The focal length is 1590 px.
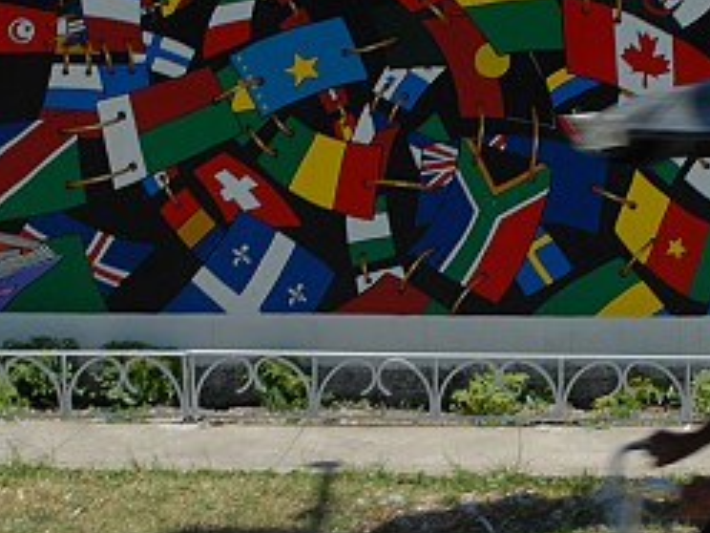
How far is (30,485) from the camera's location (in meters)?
8.02

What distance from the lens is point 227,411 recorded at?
405 inches

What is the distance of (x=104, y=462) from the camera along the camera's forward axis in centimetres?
873

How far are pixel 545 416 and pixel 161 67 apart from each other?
11.5 feet

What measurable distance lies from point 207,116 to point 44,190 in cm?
123

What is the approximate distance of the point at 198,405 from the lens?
1036 cm

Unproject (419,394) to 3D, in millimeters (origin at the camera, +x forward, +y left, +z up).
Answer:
(10479, -427, -842)

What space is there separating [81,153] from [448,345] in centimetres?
280

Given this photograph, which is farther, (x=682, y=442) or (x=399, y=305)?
(x=399, y=305)

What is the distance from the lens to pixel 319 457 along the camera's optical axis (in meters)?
8.80

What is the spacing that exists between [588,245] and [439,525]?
3837 mm

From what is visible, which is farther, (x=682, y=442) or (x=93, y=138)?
(x=93, y=138)

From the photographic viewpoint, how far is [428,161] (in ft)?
35.1

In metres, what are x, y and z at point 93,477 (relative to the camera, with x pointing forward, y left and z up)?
(8.20, 1.33, -1.07)

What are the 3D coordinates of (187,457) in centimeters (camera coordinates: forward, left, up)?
(889, 92, -106)

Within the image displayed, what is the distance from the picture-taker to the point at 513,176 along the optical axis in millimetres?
10628

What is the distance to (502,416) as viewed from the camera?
387 inches

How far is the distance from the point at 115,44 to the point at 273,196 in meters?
1.47

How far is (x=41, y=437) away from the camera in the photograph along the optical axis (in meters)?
9.45

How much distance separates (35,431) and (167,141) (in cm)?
232
